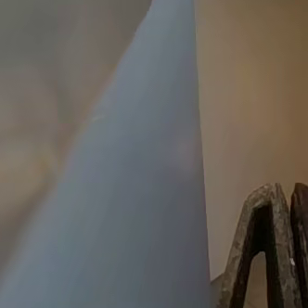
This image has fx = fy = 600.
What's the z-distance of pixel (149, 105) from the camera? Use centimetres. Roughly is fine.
approx. 83 cm
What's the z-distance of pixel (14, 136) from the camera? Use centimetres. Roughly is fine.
approx. 71 cm
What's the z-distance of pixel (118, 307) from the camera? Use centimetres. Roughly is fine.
approx. 96 cm
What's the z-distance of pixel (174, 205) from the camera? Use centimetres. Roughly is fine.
approx. 95 cm
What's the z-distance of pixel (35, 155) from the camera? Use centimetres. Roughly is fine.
approx. 74 cm
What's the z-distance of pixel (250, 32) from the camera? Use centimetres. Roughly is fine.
approx. 102 cm
